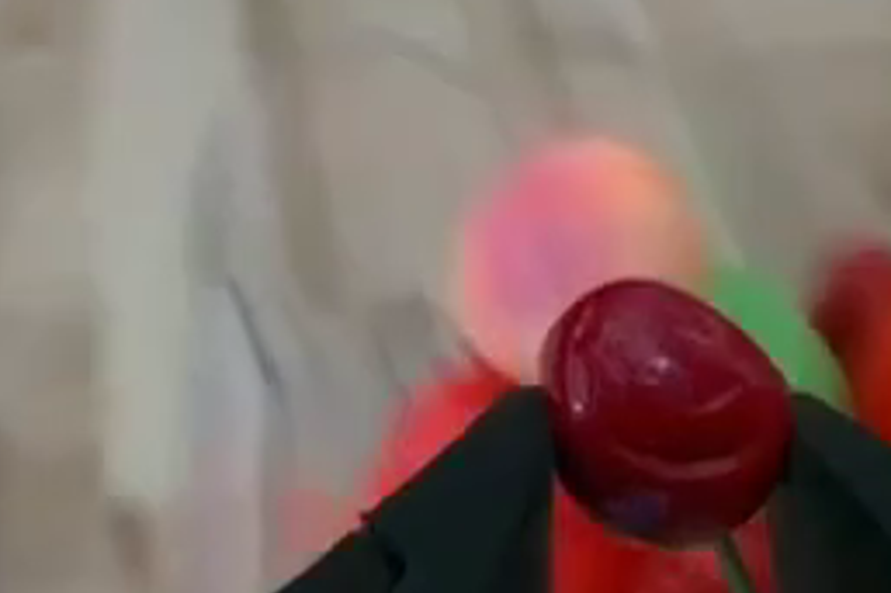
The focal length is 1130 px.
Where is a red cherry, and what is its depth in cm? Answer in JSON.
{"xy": [660, 404], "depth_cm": 9.7}
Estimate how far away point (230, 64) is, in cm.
36.5
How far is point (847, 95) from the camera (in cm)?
35.0
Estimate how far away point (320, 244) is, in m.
0.322
